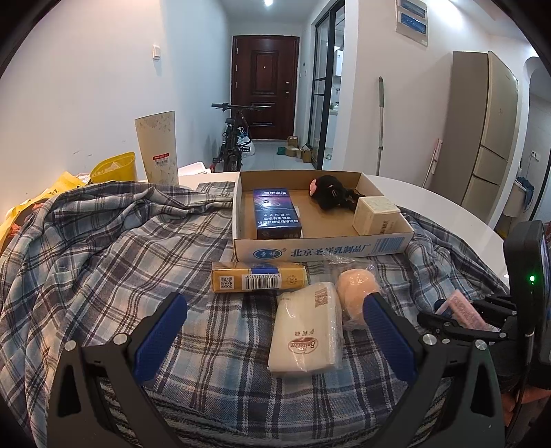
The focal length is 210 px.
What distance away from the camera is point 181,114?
1343 mm

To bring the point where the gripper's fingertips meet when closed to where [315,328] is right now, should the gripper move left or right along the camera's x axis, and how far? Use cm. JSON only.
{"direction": "right", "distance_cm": 3.1}

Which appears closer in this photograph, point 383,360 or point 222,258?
point 383,360

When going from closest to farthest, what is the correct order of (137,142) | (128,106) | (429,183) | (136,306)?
1. (136,306)
2. (128,106)
3. (137,142)
4. (429,183)

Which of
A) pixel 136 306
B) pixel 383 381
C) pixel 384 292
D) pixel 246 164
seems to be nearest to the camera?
pixel 383 381

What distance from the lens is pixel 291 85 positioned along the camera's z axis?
323.0 cm

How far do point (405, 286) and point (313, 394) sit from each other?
0.168 m

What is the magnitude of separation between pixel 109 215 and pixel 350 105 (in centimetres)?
154.1

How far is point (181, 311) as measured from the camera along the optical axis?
0.315 feet

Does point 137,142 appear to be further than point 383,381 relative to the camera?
Yes

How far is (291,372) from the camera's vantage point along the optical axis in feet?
0.427

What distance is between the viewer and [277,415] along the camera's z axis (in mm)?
112

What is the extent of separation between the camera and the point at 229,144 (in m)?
2.257

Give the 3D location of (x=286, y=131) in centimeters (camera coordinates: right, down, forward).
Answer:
(20.1, -196.2, 376.6)

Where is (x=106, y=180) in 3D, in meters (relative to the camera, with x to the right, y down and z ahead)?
(-0.312, -0.097, 0.289)

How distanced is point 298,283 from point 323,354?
0.235ft

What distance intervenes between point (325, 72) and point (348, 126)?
131.4cm

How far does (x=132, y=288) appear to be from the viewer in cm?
19.0

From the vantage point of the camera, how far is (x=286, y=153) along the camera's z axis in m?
3.093

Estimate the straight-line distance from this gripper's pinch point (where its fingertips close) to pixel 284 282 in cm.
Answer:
5.6

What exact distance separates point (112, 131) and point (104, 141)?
6.9cm

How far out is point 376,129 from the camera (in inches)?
51.40

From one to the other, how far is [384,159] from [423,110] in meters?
0.582

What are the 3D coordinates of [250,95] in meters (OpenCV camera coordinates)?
(-0.471, -2.533, 3.321)

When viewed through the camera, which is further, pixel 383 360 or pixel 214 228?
pixel 214 228

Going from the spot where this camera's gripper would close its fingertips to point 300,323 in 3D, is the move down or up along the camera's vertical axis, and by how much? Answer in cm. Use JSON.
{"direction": "down", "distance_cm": 3.7}

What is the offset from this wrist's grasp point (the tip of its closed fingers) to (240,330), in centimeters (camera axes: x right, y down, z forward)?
(-2.8, 4.4, 2.6)
